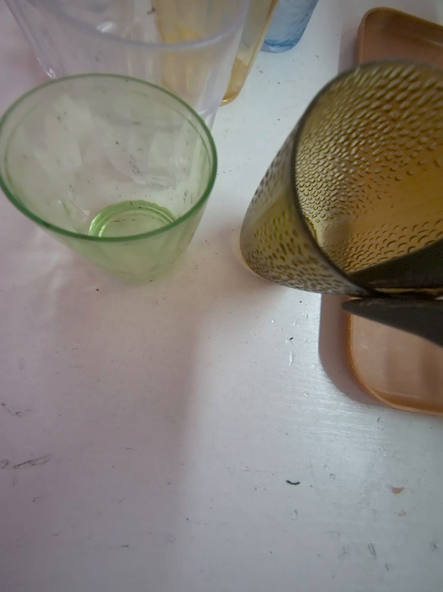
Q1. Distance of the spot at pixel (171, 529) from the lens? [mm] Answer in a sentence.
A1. Its depth is about 129 millimeters.

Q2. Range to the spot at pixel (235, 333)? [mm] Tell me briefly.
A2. About 160 millimeters.

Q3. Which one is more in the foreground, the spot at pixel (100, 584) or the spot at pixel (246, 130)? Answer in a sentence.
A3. The spot at pixel (100, 584) is nearer.

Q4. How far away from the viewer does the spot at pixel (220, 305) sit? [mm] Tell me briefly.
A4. Estimated at 163 millimeters.

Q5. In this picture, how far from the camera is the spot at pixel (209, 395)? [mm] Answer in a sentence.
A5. Its depth is about 148 millimeters.

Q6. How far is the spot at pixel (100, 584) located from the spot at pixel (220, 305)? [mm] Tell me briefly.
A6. Roughly 151 millimeters.

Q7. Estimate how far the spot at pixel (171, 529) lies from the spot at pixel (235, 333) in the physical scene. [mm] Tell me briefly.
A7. Close to 108 millimeters.

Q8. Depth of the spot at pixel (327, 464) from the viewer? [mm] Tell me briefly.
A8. 150 millimeters.

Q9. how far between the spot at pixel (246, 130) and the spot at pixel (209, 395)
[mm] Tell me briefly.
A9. Just about 203 millimeters.

